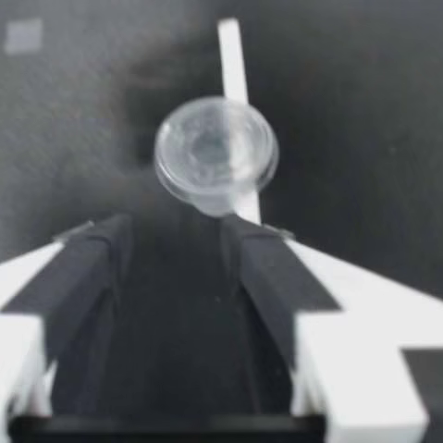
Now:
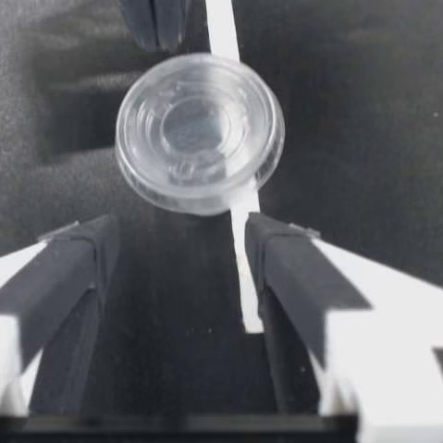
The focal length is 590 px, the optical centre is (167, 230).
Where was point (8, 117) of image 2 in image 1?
[65, 145]
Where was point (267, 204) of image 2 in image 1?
[265, 213]
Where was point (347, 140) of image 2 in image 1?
[326, 167]
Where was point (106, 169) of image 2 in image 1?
[141, 185]
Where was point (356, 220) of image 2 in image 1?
[332, 225]
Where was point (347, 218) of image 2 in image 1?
[325, 224]
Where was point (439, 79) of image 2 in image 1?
[397, 124]
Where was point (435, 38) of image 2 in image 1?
[394, 94]
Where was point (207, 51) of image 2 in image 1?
[220, 99]
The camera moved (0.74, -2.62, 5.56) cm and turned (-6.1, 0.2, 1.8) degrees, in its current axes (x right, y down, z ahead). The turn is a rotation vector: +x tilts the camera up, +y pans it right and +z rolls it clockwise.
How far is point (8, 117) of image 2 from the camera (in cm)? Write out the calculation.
In image 1: (65, 145)
Lens distortion: small
Corrected for the turn = (65, 145) rotated by (6.1, -0.2, -1.8) degrees = (57, 83)
Shift in x = 57 - 8 = 49 px
Pixels from centre = 57 - 167 = -110 px
Depth = (focal length × move right - pixels from centre × move ahead) / shift = (590 × 0.74 - (-110) × 5.56) / 49 = (436.6 - (-611.6)) / 49 = 1048.2 / 49 = 21.4 cm
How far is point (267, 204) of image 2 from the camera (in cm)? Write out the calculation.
In image 1: (265, 213)
Lens distortion: small
Corrected for the turn = (265, 213) rotated by (6.1, -0.2, -1.8) degrees = (262, 147)
Shift in y = 147 - 204 = -57 px
Pixels from centre = 147 - 230 = -83 px
Depth = (focal length × move down - pixels from centre × move ahead) / shift = (590 × (-2.62) - (-83) × 5.56) / (-57) = (-1545.8 - (-461.48)) / (-57) = -1084.32 / (-57) = 19.0 cm
